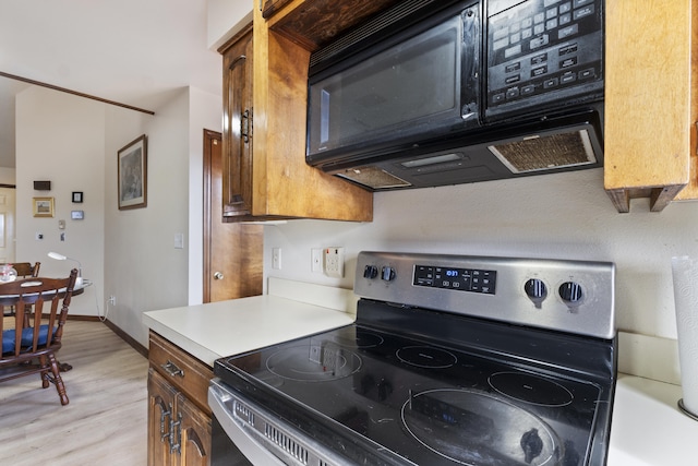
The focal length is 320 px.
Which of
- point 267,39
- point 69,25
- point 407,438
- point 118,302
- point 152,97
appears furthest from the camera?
point 118,302

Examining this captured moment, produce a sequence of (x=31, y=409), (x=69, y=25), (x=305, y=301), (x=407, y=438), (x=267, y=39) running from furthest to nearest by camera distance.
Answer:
(x=31, y=409)
(x=69, y=25)
(x=305, y=301)
(x=267, y=39)
(x=407, y=438)

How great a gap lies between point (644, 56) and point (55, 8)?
2476 mm

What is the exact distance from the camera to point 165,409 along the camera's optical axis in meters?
1.12

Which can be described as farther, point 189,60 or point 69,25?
point 189,60

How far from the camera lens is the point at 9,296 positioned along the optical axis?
2.00 m

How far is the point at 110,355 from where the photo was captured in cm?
315

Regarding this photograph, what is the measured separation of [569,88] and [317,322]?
98 cm

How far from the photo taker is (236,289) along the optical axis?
2.99 metres

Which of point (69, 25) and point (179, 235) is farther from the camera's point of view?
point (179, 235)

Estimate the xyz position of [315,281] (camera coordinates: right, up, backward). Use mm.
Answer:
(-153, -220, -1484)

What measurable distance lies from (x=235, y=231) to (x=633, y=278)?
275 centimetres

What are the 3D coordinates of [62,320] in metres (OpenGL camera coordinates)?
(-2.10, -0.64, -2.37)

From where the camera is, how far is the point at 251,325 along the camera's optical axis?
1112 mm

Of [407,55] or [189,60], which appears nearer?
[407,55]

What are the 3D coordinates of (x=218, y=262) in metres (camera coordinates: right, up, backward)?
(-1.13, -0.25, -2.79)

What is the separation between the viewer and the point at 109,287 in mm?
4121

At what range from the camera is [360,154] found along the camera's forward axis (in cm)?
90

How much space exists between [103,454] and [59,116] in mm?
4579

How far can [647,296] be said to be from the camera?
0.75 meters

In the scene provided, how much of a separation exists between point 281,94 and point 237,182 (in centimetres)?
47

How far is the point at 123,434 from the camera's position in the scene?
1.92m

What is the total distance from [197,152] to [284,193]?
78.5 inches
